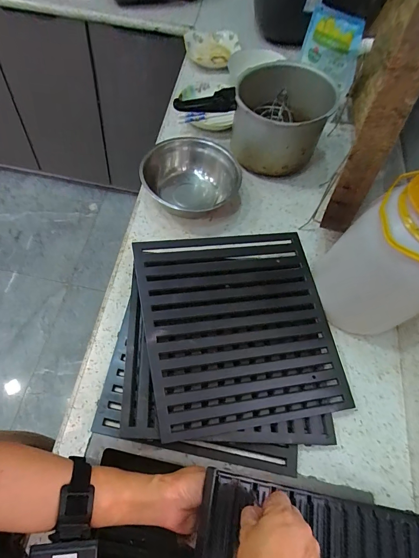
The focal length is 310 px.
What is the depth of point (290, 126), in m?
0.69
